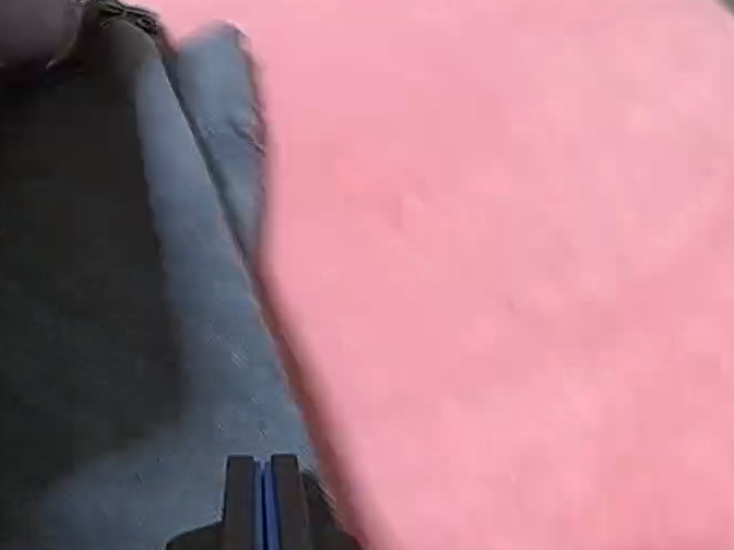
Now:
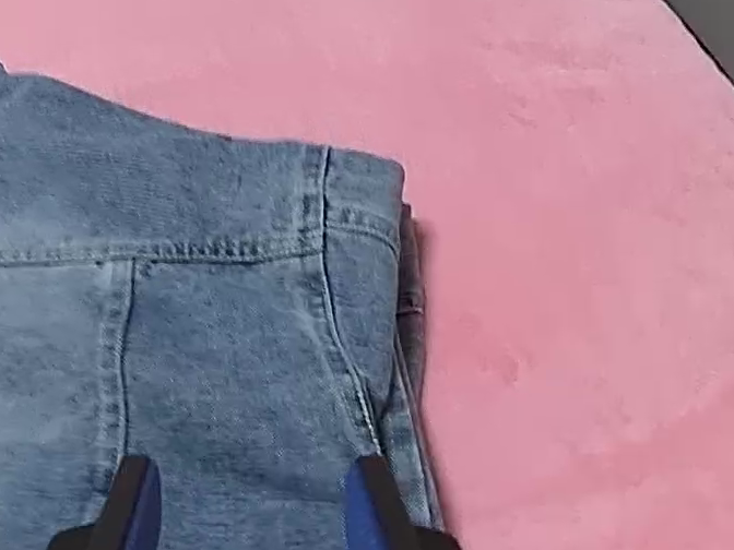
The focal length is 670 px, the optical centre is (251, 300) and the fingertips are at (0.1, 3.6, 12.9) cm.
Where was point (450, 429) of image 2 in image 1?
[317, 294]
